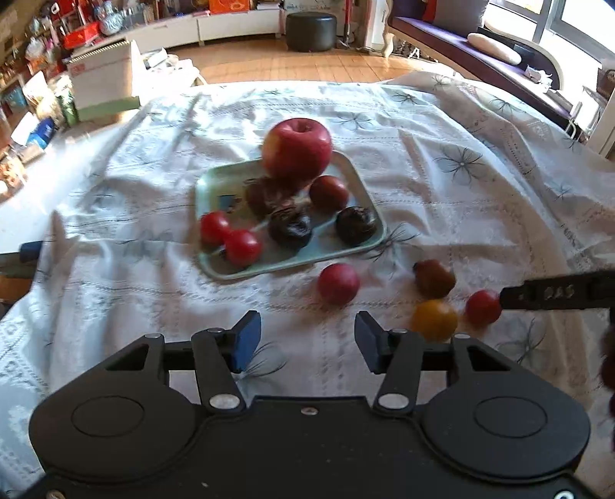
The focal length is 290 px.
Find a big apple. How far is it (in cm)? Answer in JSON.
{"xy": [298, 147], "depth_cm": 26.2}
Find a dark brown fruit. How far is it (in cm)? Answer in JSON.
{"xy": [436, 279], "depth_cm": 23.1}
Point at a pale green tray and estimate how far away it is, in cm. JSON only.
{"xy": [221, 186], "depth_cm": 31.1}
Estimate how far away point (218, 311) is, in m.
0.220
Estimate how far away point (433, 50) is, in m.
1.233
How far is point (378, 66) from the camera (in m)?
1.654
